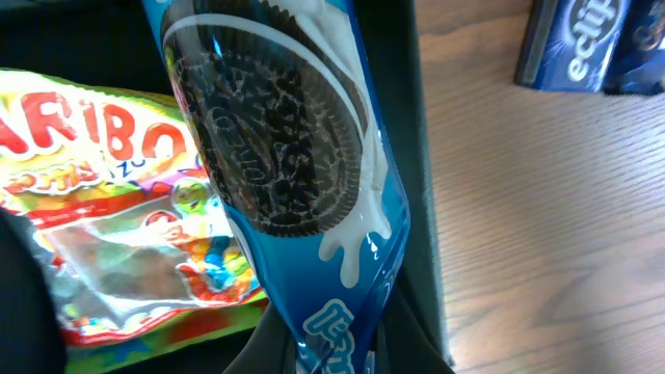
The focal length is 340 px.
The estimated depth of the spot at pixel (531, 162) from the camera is 21 cm.
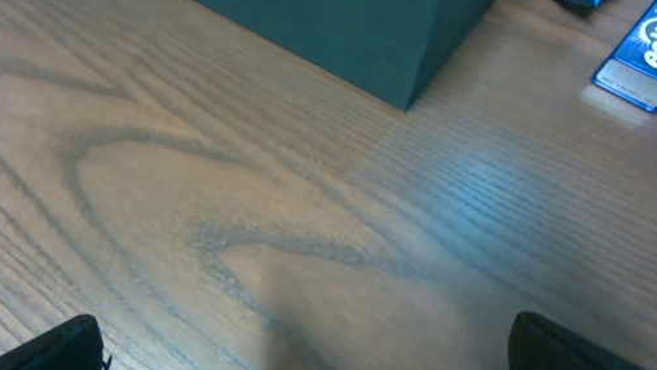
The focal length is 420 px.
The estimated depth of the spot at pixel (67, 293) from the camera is 18 cm.
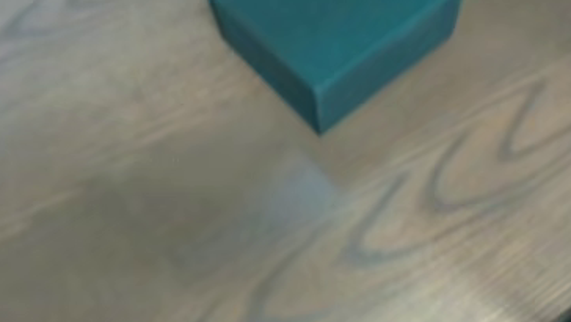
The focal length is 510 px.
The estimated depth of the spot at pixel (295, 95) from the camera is 53 cm.
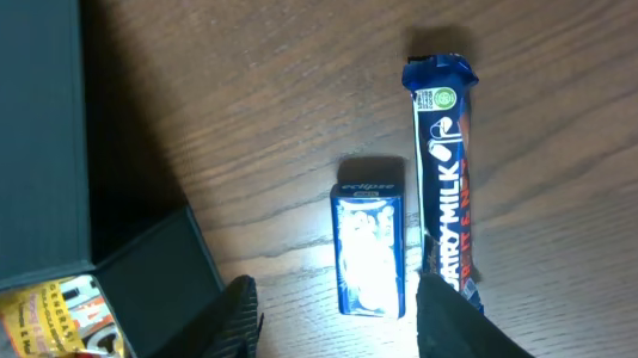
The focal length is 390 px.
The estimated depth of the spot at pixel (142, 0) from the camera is 22 cm.
